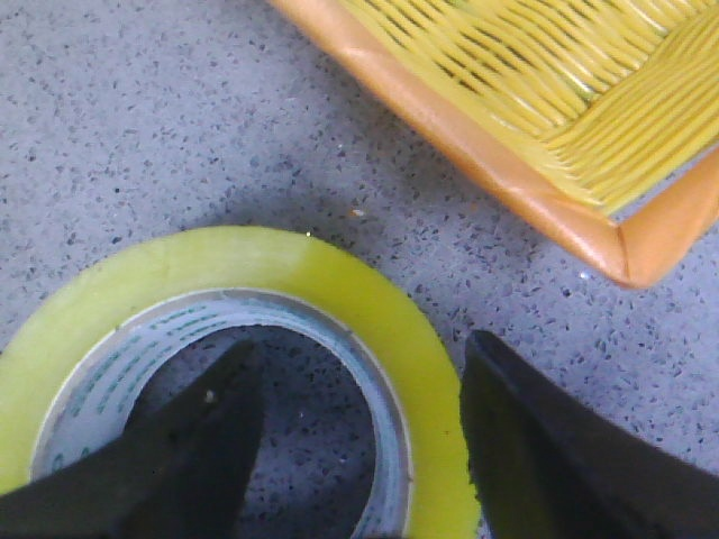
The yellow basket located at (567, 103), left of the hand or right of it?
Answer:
Right.
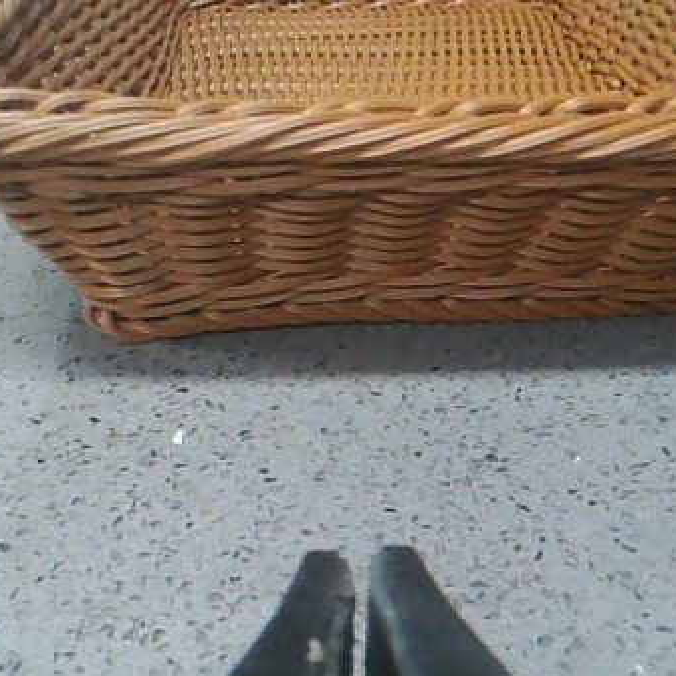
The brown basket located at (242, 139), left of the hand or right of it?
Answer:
Left.
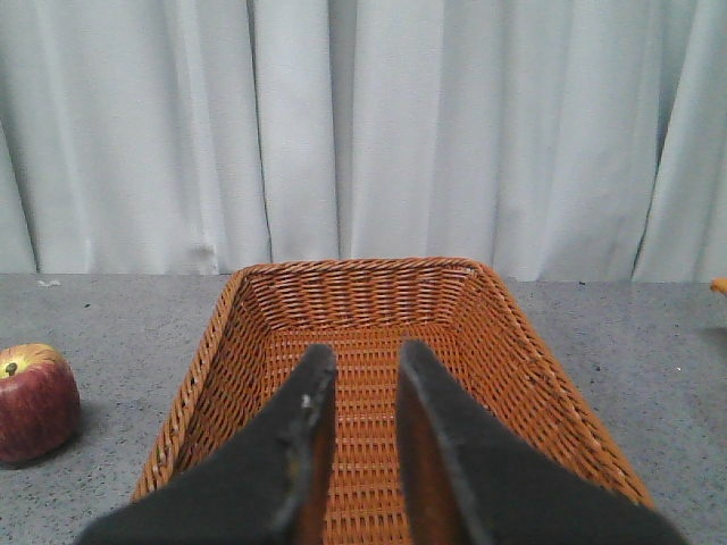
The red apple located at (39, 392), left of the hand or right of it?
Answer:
Left.
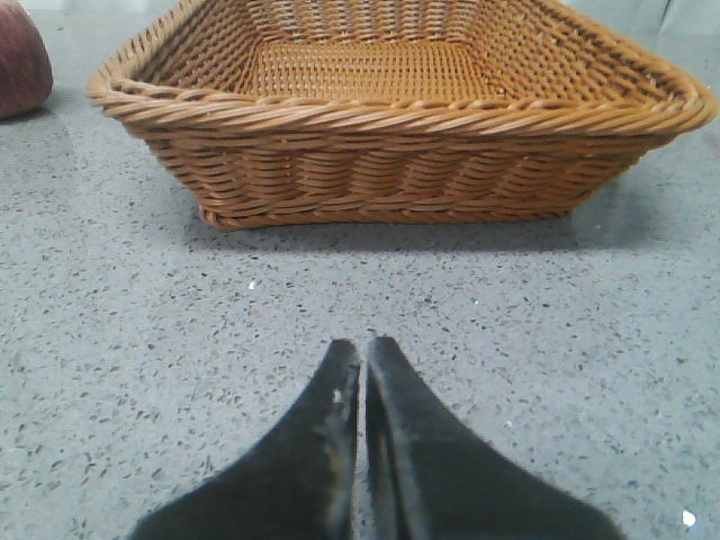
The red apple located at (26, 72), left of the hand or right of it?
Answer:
Left.
